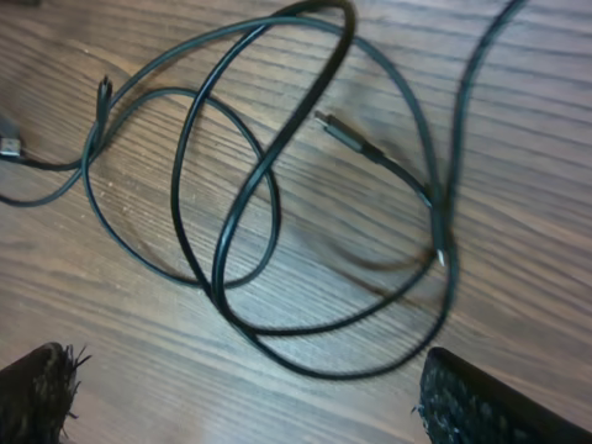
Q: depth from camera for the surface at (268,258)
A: The camera is 256 millimeters from the surface at (268,258).
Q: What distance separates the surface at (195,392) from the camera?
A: Looks like 307 millimeters.
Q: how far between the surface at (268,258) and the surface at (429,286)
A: roughly 97 millimeters
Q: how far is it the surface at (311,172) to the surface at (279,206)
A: Straight line: 29 millimeters.
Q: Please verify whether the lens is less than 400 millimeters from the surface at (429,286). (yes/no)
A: yes
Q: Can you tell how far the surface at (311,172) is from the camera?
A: The camera is 235 millimeters from the surface at (311,172).
